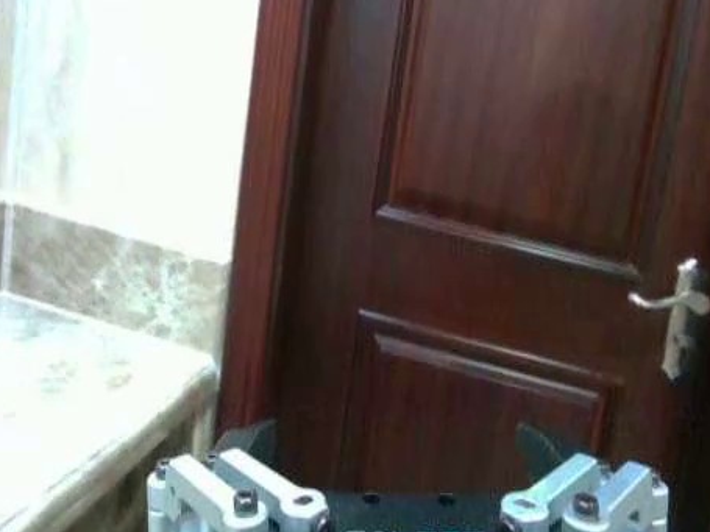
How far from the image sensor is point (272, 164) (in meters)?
0.727

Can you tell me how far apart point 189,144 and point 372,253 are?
307 millimetres

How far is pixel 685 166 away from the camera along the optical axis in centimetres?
74.8

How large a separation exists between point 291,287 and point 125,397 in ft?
0.913

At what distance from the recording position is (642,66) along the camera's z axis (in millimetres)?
749

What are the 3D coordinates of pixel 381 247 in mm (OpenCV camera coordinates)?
(43, -23, 824)

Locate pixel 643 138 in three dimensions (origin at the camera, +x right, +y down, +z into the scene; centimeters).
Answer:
(43.8, -14.6, 75.5)

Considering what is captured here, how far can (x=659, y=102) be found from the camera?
74.9 cm

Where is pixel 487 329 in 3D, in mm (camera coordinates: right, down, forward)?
(212, 76, 807)

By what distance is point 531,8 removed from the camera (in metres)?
0.768

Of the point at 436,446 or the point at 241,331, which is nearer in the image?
the point at 241,331

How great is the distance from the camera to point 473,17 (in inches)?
30.73

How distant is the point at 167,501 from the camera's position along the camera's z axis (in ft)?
0.496

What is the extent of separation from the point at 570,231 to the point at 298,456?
524mm

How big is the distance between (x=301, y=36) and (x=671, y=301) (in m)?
0.609

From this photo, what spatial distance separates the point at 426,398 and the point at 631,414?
1.050 ft

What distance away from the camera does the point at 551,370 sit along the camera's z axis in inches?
31.31

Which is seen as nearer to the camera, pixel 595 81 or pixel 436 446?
pixel 595 81

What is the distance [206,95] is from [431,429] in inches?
20.75

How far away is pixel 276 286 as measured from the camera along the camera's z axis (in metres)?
0.752
